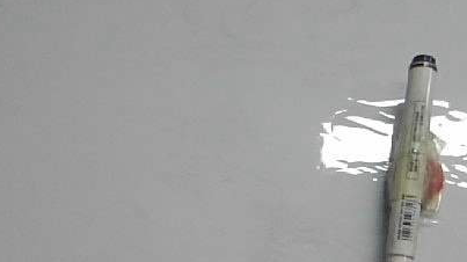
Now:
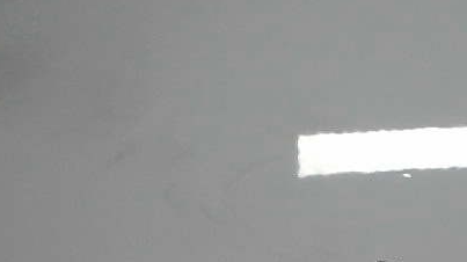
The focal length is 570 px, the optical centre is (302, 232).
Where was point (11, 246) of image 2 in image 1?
[22, 62]
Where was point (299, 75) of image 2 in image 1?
out of view
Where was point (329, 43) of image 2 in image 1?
out of view
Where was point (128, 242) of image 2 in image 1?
[144, 58]
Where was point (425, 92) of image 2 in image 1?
out of view
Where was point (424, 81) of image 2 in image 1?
out of view
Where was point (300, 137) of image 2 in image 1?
out of view
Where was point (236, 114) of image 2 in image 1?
out of view
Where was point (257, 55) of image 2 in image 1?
out of view
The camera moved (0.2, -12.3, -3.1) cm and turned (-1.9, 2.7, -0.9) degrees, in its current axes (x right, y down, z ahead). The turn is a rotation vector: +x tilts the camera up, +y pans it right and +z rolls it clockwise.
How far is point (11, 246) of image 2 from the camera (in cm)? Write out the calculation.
In image 1: (22, 62)
Lens distortion: small
Corrected for the turn = (22, 62) rotated by (1.9, -2.7, 0.9) degrees = (-12, 32)
Parallax in y = 32 − 246 = -214 px
Pixels from centre = 32 − 232 = -200 px
Depth = (focal length × move down − pixels from centre × move ahead) ÷ parallax = (570 × (-12.3) − (-200) × (-3.1)) ÷ (-214) = (-7011 − 620) ÷ (-214) = -7631 ÷ (-214) = 35.7 cm
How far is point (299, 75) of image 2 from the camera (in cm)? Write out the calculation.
In image 1: out of view, so can't triangulate
Depth by eye ≈ 40.7 cm
